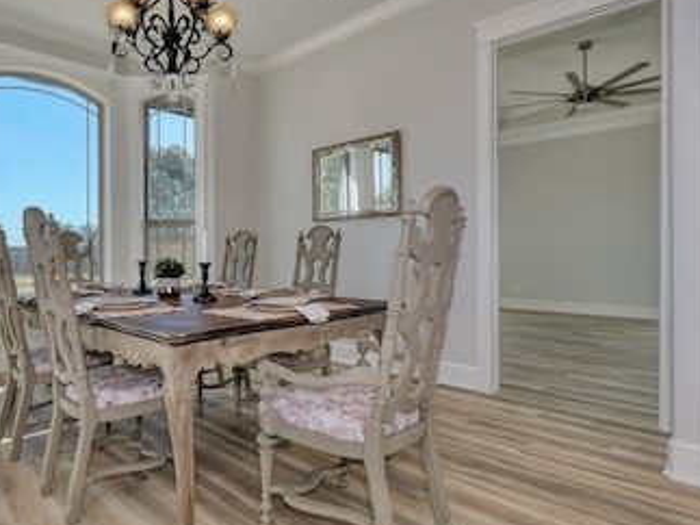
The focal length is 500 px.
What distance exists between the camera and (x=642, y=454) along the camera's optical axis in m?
2.71

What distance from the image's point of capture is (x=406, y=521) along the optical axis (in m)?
1.93

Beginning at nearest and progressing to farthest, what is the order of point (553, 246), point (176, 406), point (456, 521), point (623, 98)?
point (176, 406)
point (456, 521)
point (623, 98)
point (553, 246)

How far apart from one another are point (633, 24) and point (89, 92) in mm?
4835

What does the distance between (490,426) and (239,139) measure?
344 cm

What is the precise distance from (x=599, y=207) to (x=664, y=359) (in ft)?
17.5

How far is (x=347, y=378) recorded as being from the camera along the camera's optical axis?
1.64 meters

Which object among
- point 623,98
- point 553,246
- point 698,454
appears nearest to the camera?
point 698,454

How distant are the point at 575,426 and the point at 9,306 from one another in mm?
3041

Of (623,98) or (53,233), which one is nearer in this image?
(53,233)

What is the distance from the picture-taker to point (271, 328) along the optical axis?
5.97 feet

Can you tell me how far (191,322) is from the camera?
1.80 m

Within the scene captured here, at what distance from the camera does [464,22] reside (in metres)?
3.67

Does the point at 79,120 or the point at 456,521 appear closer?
the point at 456,521

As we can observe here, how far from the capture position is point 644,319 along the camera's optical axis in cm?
747

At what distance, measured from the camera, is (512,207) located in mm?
8586

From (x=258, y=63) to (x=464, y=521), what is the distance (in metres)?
4.45

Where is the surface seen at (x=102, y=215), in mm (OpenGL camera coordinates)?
(-2410, 445, -4462)

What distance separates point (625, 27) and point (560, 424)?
142 inches

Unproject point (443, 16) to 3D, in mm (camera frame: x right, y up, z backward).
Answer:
(605, 1763, -3768)

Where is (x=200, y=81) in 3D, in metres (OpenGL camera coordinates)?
(-1.47, 1.72, -4.57)

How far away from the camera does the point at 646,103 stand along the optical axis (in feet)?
23.1
